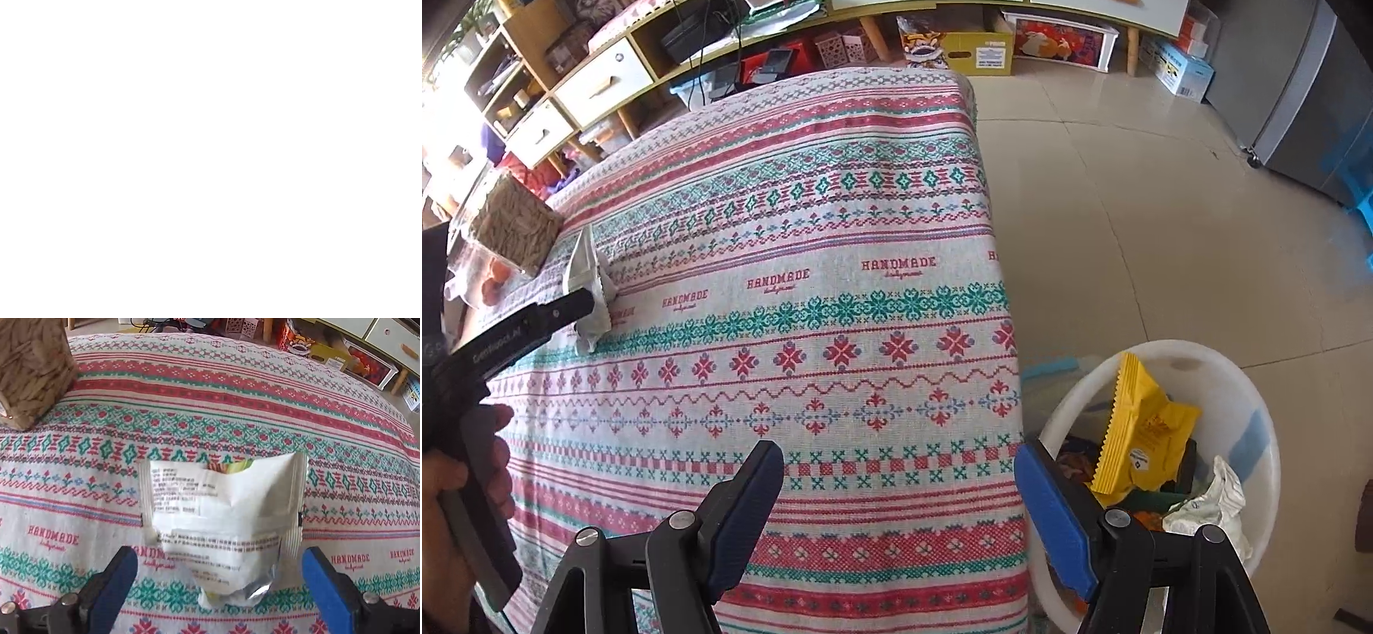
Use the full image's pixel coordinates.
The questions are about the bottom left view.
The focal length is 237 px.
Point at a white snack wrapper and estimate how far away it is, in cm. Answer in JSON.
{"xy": [226, 522], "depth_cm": 11.3}
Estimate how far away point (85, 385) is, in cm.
17.7
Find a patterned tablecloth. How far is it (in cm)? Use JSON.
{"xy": [37, 537], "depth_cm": 11.8}
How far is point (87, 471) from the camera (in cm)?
14.4
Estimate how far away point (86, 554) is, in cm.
12.4
